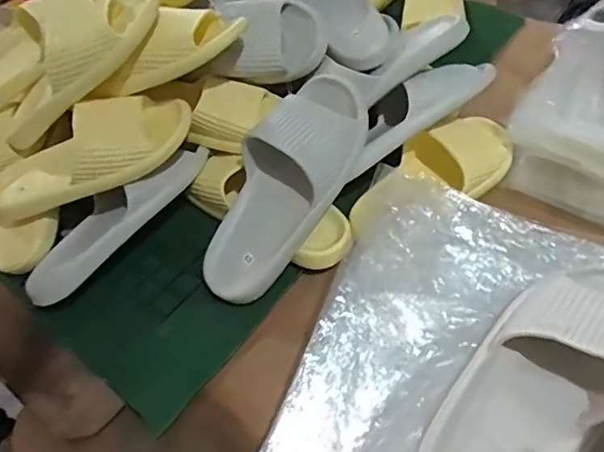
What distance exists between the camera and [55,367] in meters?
0.532

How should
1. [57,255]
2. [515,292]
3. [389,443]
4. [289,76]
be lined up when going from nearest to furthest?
1. [389,443]
2. [515,292]
3. [57,255]
4. [289,76]

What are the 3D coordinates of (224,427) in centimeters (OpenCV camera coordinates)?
(-7.2, 18.5, 49.7)

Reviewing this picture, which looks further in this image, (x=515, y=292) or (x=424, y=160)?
(x=424, y=160)

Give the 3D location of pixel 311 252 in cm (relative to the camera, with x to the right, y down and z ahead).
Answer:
(1.0, 2.7, 56.7)

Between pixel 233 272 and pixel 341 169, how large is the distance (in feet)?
0.516

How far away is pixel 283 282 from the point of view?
0.576 meters

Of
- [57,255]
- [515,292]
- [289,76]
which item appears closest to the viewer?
[515,292]

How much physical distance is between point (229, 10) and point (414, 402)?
471mm

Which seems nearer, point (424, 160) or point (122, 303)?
point (122, 303)

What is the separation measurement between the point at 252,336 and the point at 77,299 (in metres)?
0.202

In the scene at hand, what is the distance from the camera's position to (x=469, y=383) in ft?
1.513

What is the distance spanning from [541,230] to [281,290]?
11.10 inches

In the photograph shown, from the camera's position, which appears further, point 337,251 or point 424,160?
point 424,160

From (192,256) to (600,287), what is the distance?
41.1 centimetres

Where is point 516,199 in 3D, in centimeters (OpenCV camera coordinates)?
(24.1, -3.1, 59.9)

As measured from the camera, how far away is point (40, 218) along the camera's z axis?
0.583m

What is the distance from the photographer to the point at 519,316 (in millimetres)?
479

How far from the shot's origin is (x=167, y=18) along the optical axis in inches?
21.73

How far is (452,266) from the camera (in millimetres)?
538

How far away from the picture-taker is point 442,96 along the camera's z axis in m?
0.609

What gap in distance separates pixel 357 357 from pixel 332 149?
211 mm

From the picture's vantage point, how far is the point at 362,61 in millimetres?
636
